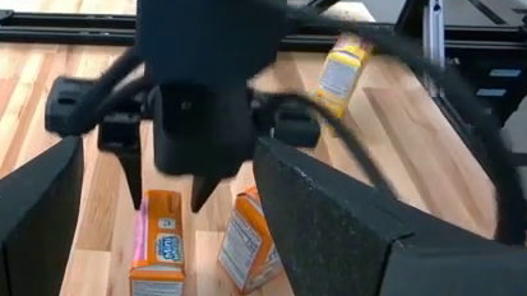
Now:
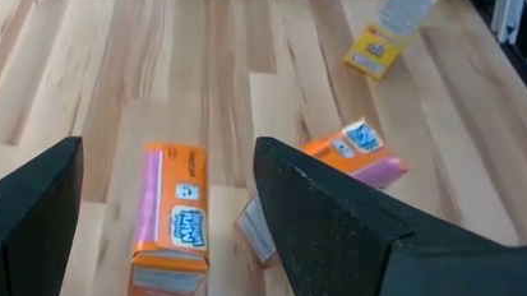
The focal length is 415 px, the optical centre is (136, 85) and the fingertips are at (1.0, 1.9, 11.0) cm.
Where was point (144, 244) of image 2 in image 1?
[138, 262]
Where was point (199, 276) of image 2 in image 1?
[180, 285]
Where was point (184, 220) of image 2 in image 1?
[165, 243]
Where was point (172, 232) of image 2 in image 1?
[157, 252]
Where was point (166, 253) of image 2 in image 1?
[153, 267]
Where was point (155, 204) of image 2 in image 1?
[144, 233]
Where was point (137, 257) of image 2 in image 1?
[132, 272]
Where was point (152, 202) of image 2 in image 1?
[142, 232]
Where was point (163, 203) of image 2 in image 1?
[150, 232]
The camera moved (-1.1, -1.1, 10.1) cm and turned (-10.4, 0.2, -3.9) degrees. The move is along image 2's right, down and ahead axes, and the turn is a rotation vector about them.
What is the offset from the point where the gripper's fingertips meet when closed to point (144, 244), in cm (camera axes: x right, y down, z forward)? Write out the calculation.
Match in image 1: (138, 262)
Lens distortion: small
With the camera's turn undone = (138, 262) rotated by (10.4, -0.2, 3.9) degrees = (128, 178)
Parallax in y = 178 - 244 = -66 px
Pixels from centre = 178 - 85 = 93 px
Depth = (focal length * move down - pixels from centre * move ahead) / parallax = (415 * (-1.1) - 93 * 10.1) / (-66) = (-456.5 - 939.3) / (-66) = -1395.8 / (-66) = 21.1 cm
Right of the camera = (x - centre x) * depth / focal length = (144 - 136) * 21.1 / 415 = 0.4 cm
Down from the camera = (y - centre y) * depth / focal length = (244 - 85) * 21.1 / 415 = 8.1 cm
Offset = (right, down, depth) - fingertips = (0.4, 8.1, 21.1) - (1.0, 1.9, 11.0) = (-0.6, 6.2, 10.1) cm
Between the fingers? no
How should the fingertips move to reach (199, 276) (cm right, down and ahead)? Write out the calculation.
Match in image 1: (180, 285)
Lens distortion: small
With the camera's turn undone = (180, 285) rotated by (10.4, -0.2, 3.9) degrees = (165, 201)
Parallax in y = 201 - 276 = -75 px
Pixels from centre = 201 - 85 = 116 px
Depth = (focal length * move down - pixels from centre * move ahead) / parallax = (415 * (-1.1) - 116 * 10.1) / (-75) = (-456.5 - 1171.6) / (-75) = -1628.1 / (-75) = 21.7 cm
Right of the camera = (x - centre x) * depth / focal length = (199 - 136) * 21.7 / 415 = 3.3 cm
Down from the camera = (y - centre y) * depth / focal length = (276 - 85) * 21.7 / 415 = 10.0 cm
Offset = (right, down, depth) - fingertips = (3.3, 10.0, 21.7) - (1.0, 1.9, 11.0) = (2.3, 8.1, 10.7) cm
Between the fingers? no
